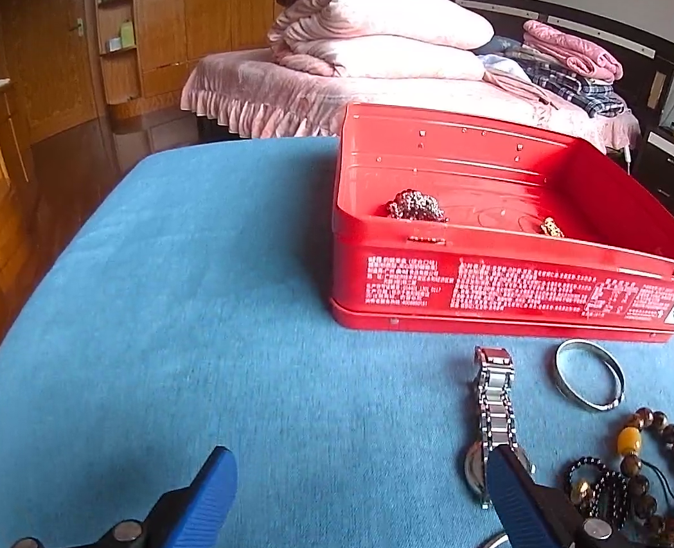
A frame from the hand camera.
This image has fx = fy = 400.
[INFO] depth at pixel (431,530) (inches): 4.9
[INFO] pixel (142,516) z distance from camera (inches): 5.0
[INFO] pixel (431,530) to pixel (123,128) straight line (inches): 134.5
[INFO] pixel (443,22) depth (inches): 42.4
[INFO] pixel (586,208) vs pixel (311,476) depth delta (inches): 7.5
